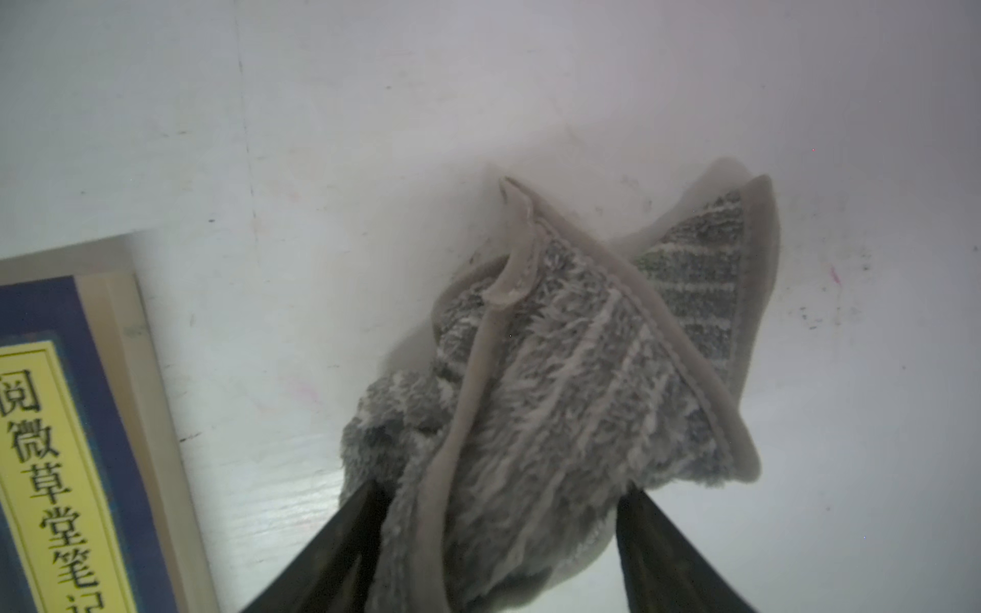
Checking: how far is the book at (100, 537) from my camera right now? In cm, please.
=> Roughly 10.2 centimeters.
Shift the hand to face the book at (100, 537): how much over and up or down? In cm, please.
=> Left by 11.7 centimeters and down by 1.6 centimeters.
